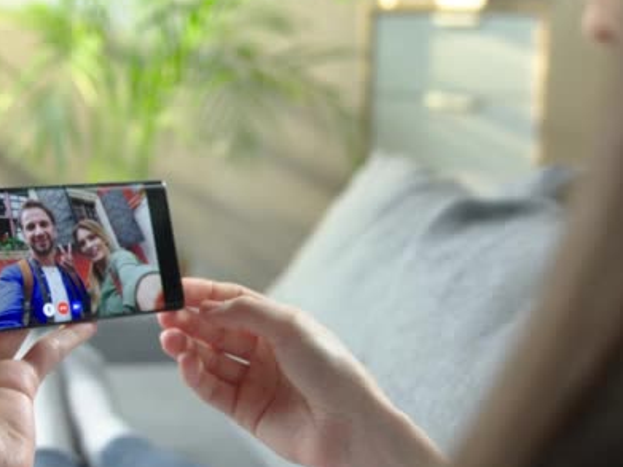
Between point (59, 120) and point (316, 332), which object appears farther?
point (59, 120)

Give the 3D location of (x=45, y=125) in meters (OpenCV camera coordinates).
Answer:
(-0.63, -0.26, 2.57)

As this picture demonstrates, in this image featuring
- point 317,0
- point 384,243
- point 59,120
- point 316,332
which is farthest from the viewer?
point 317,0

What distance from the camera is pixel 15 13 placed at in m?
2.60

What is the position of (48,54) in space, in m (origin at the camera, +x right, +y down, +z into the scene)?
(-0.67, -0.45, 2.77)

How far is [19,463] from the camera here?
72 centimetres

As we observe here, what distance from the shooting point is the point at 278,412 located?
0.87 meters

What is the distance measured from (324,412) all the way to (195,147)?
2.35 meters

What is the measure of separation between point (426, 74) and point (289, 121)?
0.44 meters

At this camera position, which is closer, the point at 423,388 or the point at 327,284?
the point at 423,388

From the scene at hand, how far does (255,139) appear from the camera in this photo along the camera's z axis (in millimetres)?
3108

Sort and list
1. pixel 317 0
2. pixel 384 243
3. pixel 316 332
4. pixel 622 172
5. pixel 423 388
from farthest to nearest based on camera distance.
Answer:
pixel 317 0
pixel 384 243
pixel 423 388
pixel 316 332
pixel 622 172

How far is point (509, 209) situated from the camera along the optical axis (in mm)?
1250

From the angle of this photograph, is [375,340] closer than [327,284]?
Yes

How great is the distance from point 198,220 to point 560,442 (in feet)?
9.53

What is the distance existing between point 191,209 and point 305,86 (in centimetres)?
49

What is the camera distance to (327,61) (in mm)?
3134

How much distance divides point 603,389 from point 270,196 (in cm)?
293

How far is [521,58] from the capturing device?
2905 mm

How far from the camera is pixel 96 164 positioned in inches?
109

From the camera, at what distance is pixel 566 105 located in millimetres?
3017

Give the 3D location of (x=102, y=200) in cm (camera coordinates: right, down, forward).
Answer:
(-17, -3, 88)

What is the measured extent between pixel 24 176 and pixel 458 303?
2.26 meters
